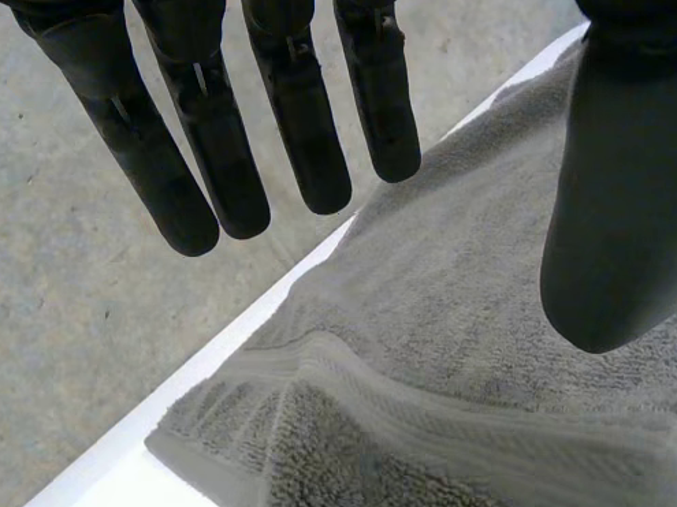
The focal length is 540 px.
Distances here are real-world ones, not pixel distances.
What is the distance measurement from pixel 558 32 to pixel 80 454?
0.991 meters

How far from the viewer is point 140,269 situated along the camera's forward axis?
2.037 ft

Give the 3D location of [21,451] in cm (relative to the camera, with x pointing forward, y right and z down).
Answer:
(55.3, -32.7, 20.5)

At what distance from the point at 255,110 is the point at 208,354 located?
31.5cm

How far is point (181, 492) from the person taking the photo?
0.371 meters

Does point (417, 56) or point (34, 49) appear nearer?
point (34, 49)

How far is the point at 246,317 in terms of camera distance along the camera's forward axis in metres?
0.640

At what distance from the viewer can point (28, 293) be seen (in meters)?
0.569

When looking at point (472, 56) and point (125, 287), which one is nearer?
point (125, 287)

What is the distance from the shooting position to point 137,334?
24.17 inches

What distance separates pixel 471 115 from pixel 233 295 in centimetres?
47.1

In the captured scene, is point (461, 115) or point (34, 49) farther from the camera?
point (461, 115)

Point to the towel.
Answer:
(471, 403)

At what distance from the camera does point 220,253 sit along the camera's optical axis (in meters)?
0.664

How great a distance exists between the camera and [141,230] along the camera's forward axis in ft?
2.051

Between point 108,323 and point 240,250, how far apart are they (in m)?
0.172

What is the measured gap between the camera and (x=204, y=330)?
64.6 centimetres

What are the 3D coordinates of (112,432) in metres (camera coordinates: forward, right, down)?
(0.573, -0.242, 0.192)
